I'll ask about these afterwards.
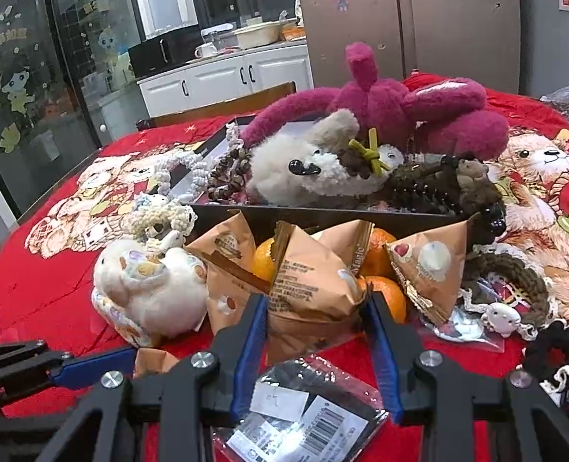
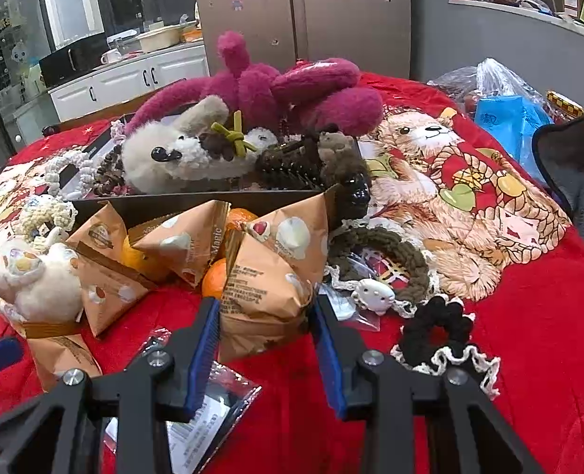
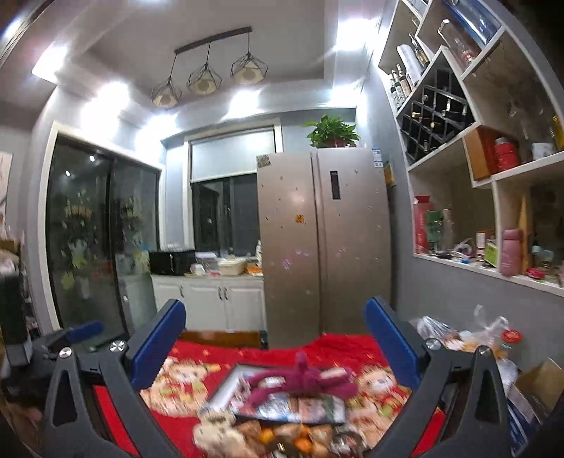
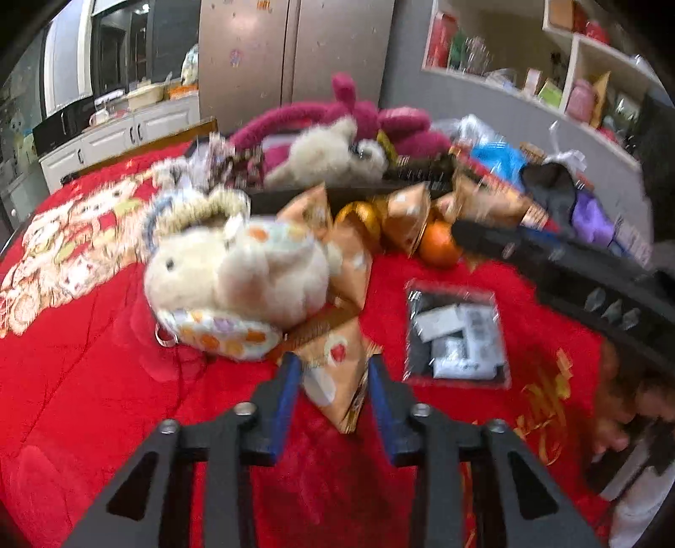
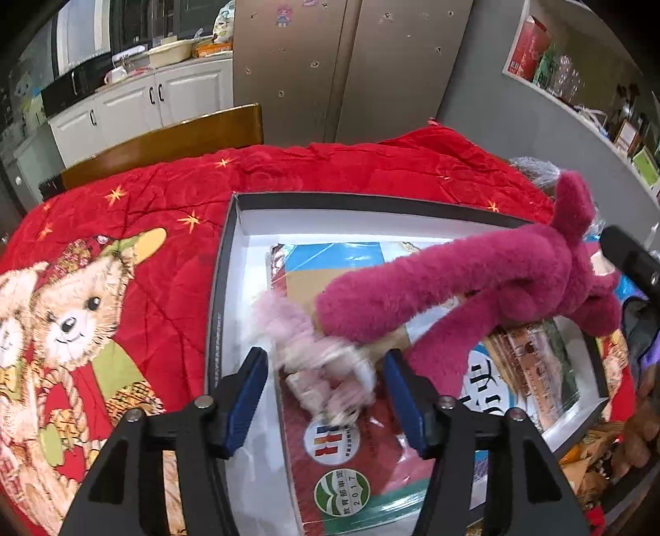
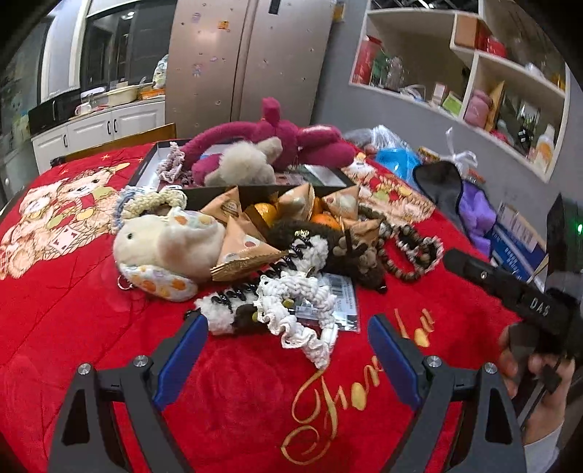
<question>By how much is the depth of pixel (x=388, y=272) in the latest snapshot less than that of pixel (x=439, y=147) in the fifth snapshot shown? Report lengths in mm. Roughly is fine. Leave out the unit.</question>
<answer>71</answer>
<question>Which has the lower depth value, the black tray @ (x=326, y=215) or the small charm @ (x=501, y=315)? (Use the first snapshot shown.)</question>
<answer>small charm</answer>
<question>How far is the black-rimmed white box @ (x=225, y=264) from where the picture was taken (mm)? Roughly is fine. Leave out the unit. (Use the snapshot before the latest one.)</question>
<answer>135</answer>
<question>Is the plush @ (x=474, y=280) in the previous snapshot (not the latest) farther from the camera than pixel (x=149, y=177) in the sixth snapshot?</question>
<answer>no</answer>
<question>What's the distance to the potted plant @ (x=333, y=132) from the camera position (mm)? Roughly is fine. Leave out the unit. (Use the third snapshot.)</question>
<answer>1461</answer>
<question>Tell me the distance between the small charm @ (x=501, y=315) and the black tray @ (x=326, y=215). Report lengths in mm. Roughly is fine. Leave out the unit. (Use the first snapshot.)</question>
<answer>130</answer>
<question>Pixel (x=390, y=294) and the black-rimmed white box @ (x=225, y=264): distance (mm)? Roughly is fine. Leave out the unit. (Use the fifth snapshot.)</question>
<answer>90</answer>
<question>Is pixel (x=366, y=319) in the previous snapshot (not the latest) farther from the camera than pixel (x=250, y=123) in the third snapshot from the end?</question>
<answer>no</answer>
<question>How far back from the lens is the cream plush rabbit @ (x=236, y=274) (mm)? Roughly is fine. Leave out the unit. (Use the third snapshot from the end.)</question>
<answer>105</answer>
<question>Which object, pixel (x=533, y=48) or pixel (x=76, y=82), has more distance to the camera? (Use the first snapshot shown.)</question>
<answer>pixel (x=76, y=82)</answer>
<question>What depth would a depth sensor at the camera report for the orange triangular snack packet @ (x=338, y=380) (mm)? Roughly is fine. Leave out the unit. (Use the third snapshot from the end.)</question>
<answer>112</answer>
